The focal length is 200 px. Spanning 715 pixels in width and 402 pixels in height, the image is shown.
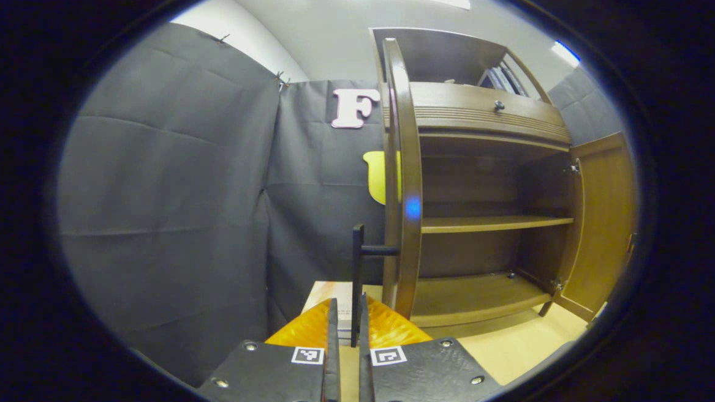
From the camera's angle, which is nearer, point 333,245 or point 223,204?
point 223,204

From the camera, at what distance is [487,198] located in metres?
0.706

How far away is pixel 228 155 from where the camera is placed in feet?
2.411

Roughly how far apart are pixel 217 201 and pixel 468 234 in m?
1.060

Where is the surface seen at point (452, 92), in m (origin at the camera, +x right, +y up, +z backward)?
(0.254, 0.320, -0.396)

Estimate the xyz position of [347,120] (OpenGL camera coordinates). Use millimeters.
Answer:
(-60, 585, -1152)

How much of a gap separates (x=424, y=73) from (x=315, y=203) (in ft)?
3.286

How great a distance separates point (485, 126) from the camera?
0.372m

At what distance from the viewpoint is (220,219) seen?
66.6 cm

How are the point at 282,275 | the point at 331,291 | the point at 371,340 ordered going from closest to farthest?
the point at 371,340, the point at 331,291, the point at 282,275

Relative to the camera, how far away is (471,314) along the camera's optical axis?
0.422 meters

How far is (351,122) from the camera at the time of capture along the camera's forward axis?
1149 millimetres

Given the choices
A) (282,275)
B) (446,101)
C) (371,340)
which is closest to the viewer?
(371,340)

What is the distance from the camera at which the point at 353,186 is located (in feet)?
3.535

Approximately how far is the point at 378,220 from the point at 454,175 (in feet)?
1.628

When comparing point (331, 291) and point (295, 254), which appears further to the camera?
point (295, 254)

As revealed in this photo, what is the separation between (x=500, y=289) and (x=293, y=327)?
780mm

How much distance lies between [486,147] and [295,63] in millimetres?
2632

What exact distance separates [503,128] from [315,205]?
3.068 ft

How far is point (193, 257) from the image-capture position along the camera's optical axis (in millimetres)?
512

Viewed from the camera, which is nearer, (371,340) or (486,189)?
(371,340)

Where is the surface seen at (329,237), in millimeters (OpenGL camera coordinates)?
(-148, -223, -1037)

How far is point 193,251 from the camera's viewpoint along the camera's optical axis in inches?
20.40
